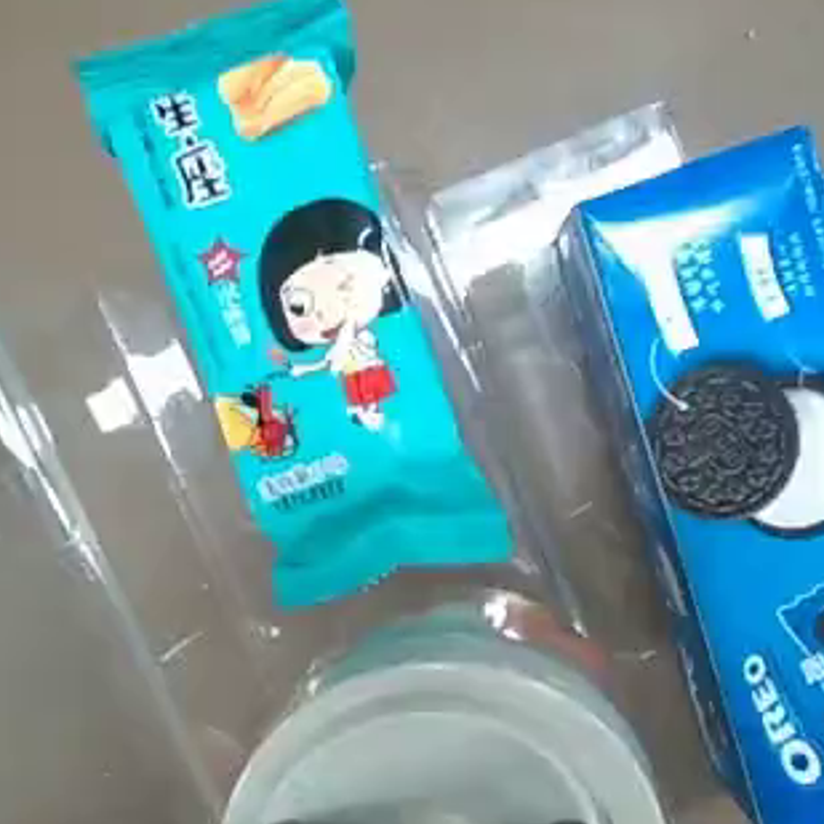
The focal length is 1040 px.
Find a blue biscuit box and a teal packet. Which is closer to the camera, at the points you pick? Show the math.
Blue biscuit box: at (737, 382), depth ≈ 25.6 cm
Teal packet: at (222, 116), depth ≈ 20.7 cm
Compare the depths: 20.7 < 25.6
Closer: teal packet
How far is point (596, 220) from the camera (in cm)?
25.2
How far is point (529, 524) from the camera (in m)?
0.342
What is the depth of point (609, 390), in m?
0.288
